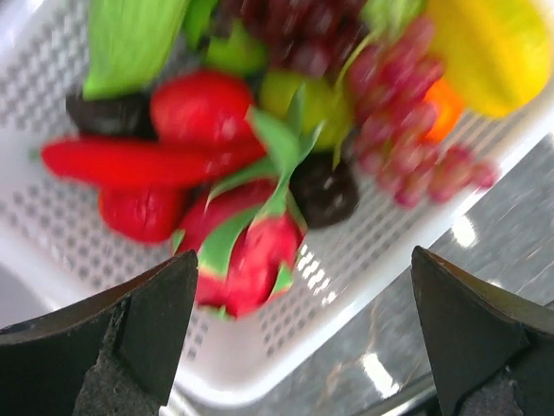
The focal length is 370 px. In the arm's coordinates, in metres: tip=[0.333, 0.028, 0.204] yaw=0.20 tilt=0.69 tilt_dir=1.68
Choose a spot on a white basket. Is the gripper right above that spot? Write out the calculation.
White basket: pixel (58, 247)
Spot straight below the gripper: (293, 205)
Offset right in the image ≈ -0.158 m
Offset up in the image ≈ -0.023 m
Image right, in the arm's axes = (cos(yaw), sin(yaw)) = (cos(0.20), sin(0.20)) = (0.980, 0.199)
Image up, in the arm's axes = (-sin(yaw), cos(yaw)) = (-0.199, 0.980)
Move = offset right × image right + offset up × image up = -0.158 × (0.980, 0.199) + (-0.023) × (-0.199, 0.980) = (-0.150, -0.054) m
Target = tip + move = (0.333, 0.028) + (-0.150, -0.054) = (0.183, -0.026) m
Distance to move = √((-0.150)² + (-0.054)²) = 0.159 m
Lined up (within 0.02 m)? 0.159 ≥ 0.02, so no
